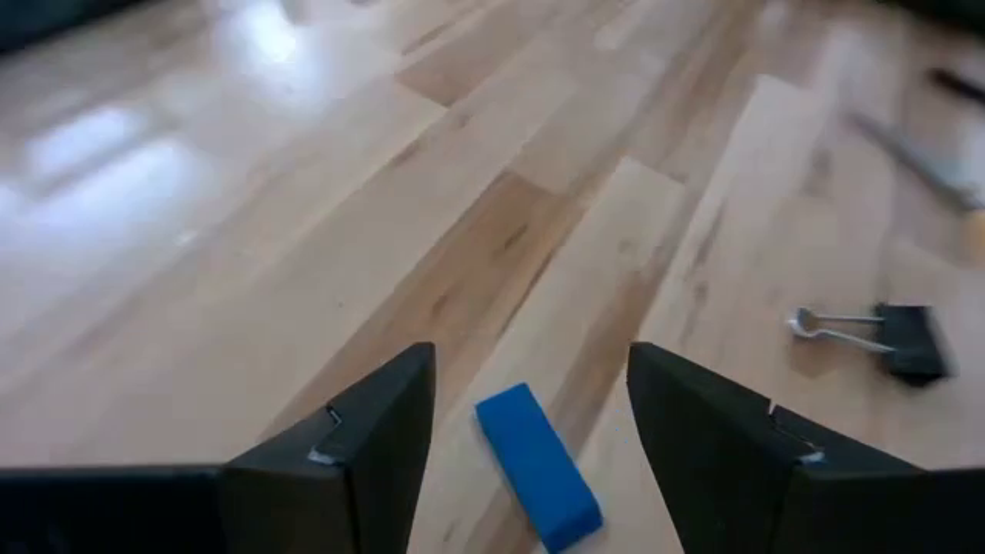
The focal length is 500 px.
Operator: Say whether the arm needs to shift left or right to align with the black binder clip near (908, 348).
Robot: right
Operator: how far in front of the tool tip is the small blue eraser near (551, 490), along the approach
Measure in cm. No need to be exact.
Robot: around 3 cm
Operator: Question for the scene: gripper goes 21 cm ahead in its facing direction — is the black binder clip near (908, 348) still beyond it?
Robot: no
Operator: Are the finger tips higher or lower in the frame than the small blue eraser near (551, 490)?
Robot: higher
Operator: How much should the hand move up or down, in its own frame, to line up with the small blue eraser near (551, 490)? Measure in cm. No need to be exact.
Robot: down: 6 cm
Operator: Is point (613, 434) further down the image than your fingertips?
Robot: yes
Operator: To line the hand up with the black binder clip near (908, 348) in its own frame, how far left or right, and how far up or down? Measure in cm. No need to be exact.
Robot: right: 16 cm, down: 4 cm
